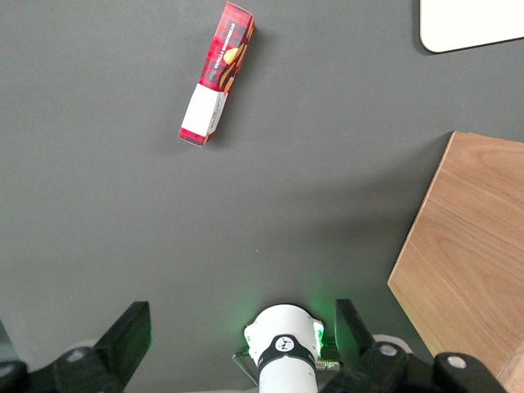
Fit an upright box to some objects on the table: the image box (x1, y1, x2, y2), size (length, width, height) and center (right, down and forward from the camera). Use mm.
- red snack box: [179, 2, 255, 146]; [208, 52, 96]; [-70, -193, 527] mm

